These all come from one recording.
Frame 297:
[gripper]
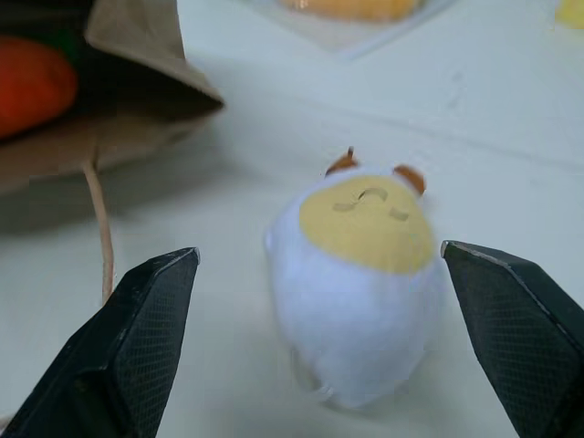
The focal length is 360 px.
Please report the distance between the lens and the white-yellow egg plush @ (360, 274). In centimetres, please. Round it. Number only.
11

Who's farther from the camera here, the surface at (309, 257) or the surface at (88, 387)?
surface at (309, 257)

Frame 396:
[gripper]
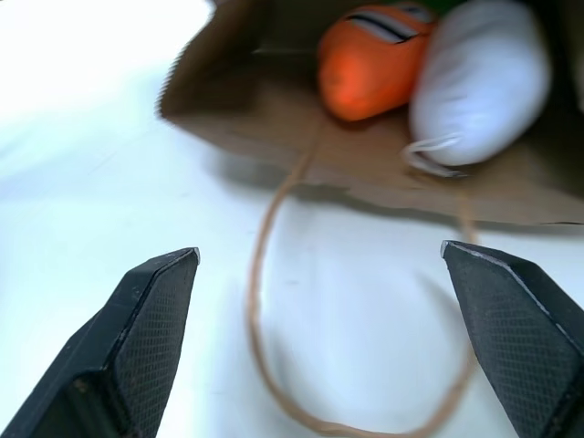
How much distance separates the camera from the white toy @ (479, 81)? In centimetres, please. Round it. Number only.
15

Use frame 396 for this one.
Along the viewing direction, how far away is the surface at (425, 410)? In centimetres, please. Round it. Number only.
11

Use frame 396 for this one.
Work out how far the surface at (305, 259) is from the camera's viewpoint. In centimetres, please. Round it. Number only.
15

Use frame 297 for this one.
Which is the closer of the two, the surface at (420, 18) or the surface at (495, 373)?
surface at (495, 373)

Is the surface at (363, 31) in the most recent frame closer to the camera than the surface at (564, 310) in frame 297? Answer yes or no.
no

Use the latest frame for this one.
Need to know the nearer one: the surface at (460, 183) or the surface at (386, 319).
surface at (386, 319)

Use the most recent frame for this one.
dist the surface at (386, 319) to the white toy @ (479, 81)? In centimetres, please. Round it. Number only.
11

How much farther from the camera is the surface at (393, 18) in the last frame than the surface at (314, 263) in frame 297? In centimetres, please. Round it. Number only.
6

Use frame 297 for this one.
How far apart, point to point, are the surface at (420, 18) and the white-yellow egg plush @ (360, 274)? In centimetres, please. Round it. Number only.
38

